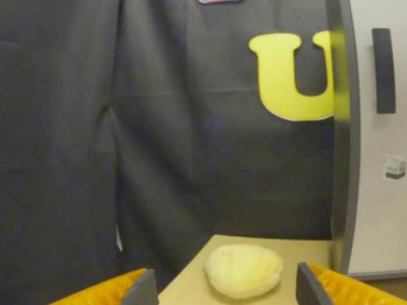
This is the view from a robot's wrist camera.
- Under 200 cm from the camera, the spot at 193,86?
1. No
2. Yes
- 2. Yes
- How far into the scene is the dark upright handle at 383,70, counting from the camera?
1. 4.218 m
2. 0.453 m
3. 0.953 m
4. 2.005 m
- 2. 0.453 m
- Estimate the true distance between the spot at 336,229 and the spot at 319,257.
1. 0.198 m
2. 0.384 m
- 1. 0.198 m
